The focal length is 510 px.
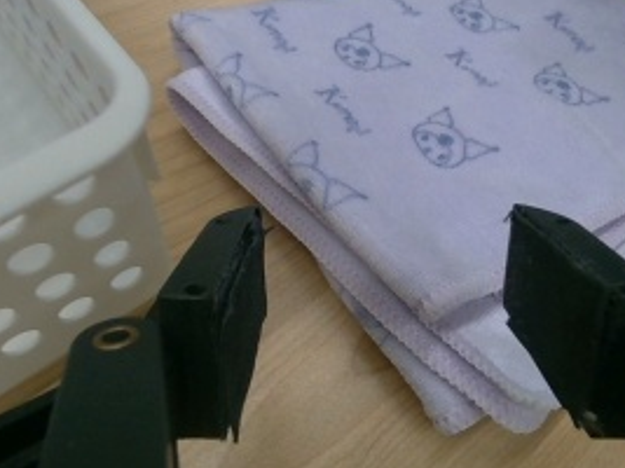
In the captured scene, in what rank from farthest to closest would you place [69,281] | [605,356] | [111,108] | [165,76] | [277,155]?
[165,76], [277,155], [69,281], [111,108], [605,356]

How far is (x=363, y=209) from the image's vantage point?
0.147 meters

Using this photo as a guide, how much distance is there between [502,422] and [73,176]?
0.117 m

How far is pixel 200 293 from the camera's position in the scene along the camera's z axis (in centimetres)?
7.4

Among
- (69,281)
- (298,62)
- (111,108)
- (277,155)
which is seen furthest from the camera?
(298,62)

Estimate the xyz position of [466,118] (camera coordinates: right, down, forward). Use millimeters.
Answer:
(57, -42, 182)

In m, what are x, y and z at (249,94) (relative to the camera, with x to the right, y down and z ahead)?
(-0.022, -0.048, 0.174)

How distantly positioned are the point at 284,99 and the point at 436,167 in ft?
0.187

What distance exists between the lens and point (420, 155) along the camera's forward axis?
0.564ft

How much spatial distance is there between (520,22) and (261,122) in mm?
133

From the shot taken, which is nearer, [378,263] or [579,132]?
[378,263]

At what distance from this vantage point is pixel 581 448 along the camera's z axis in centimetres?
14.6

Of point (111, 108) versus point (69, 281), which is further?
point (69, 281)

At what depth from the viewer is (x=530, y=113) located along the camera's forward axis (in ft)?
0.604

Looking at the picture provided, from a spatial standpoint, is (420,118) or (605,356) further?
(420,118)

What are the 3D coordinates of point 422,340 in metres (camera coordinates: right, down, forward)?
(0.031, 0.030, 0.141)

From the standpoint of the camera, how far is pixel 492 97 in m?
0.189

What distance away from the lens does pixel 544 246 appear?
0.279 feet

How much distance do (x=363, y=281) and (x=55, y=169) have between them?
87 millimetres

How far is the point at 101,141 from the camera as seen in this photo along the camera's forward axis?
95 millimetres

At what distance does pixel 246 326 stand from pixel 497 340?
84 millimetres

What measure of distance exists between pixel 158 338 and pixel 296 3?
182 millimetres

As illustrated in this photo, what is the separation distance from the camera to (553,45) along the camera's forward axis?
0.689 ft
